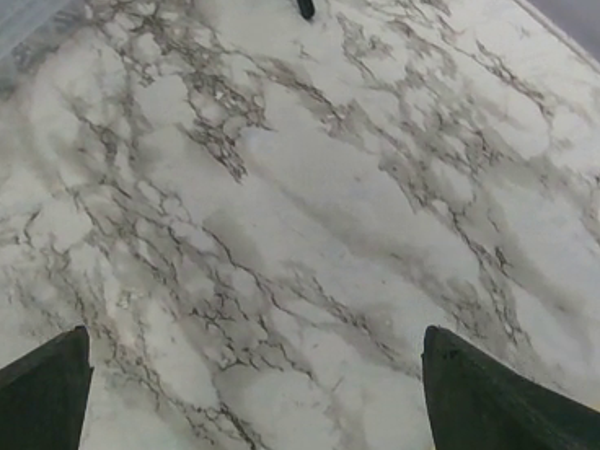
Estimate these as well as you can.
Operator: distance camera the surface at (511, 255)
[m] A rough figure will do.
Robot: 0.42 m.
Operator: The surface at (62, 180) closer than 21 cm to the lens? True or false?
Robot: False.
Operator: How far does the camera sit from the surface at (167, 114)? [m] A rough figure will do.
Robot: 0.48 m.
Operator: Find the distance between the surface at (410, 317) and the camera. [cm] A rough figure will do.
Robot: 38 cm.
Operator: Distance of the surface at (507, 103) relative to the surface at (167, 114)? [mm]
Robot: 265 mm.
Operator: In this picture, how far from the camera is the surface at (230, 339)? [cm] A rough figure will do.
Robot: 36 cm.
